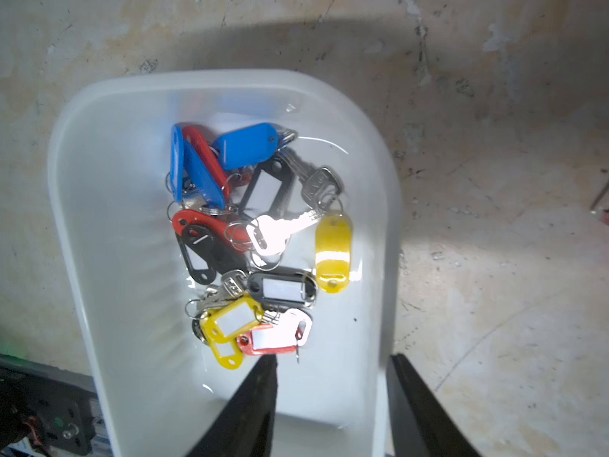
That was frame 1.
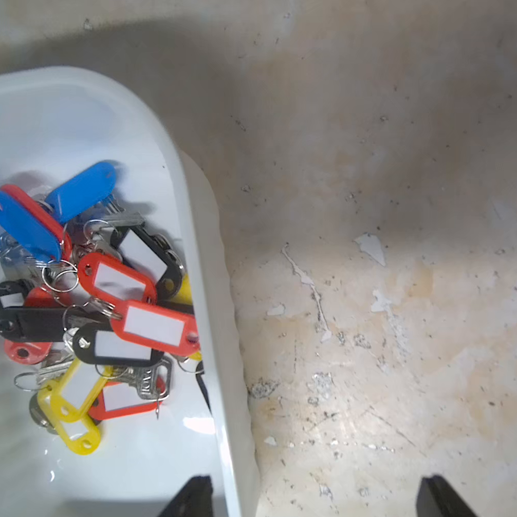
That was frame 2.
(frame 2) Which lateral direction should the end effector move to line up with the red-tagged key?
Left.
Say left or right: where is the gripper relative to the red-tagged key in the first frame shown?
Right.
